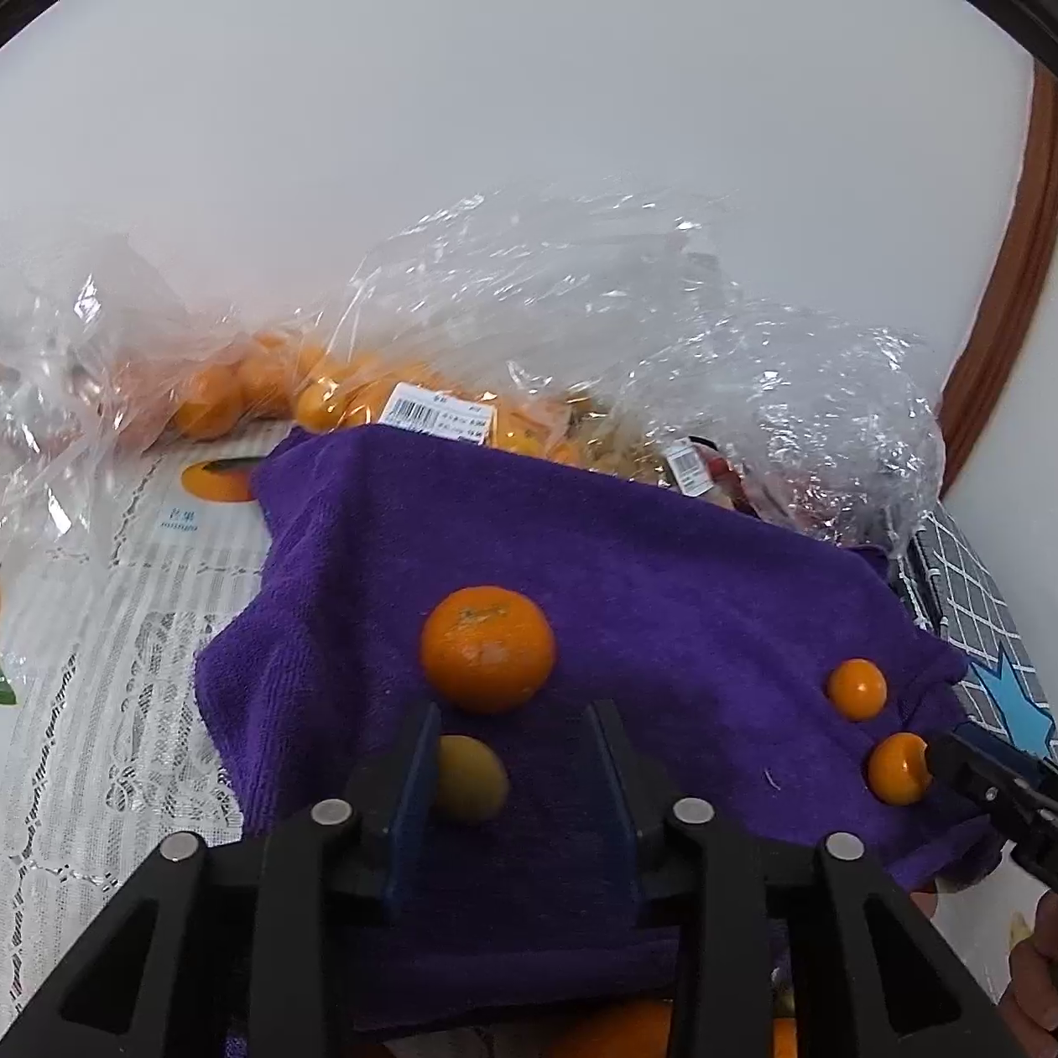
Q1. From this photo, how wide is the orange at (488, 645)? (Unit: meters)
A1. 0.042 m

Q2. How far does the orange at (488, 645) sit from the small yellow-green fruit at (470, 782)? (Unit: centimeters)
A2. 4.2 cm

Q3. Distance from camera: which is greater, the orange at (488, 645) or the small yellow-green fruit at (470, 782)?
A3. The orange

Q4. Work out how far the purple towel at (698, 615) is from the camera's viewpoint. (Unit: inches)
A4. 9.5 in

